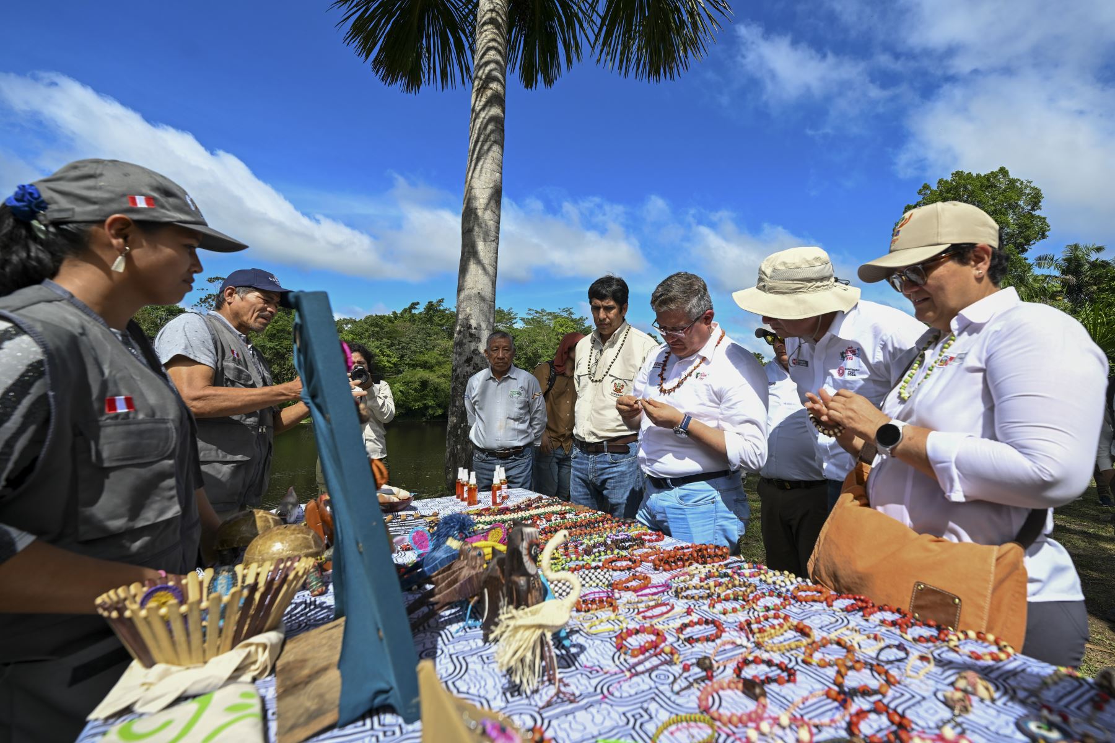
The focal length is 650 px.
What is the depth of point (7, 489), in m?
0.76
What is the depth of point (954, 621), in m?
0.91
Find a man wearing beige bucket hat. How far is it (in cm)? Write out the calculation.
Location: (827, 337)
Edges: (791, 247), (850, 470)
Size in the image = √((850 − 791)² + (470 − 247)²) = 231 px
Real size ≈ 53.9 cm
Distance from the camera = focal length × real size / size in the image = 650 × 53.9 / 231 = 151.7 cm
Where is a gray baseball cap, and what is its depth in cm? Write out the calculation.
Location: (125, 199)
Edges: (36, 182), (245, 246)
Size in the image = √((245 − 36)² + (246 − 182)²) = 219 px
Real size ≈ 31.1 cm
Distance from the camera = focal length × real size / size in the image = 650 × 31.1 / 219 = 92.3 cm
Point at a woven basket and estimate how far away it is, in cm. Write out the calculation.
Location: (201, 610)
Edges: (114, 631), (301, 586)
Size in the image = √((301 − 114)² + (631 − 586)²) = 192 px
Real size ≈ 23.1 cm
Distance from the camera = focal length × real size / size in the image = 650 × 23.1 / 192 = 78.2 cm
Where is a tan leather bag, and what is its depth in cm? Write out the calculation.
Location: (925, 567)
Edges: (822, 534), (1025, 600)
Size in the image = √((1025 − 822)² + (600 − 534)²) = 213 px
Real size ≈ 31.2 cm
Distance from the camera = focal length × real size / size in the image = 650 × 31.2 / 213 = 95.2 cm
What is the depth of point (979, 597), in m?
0.89
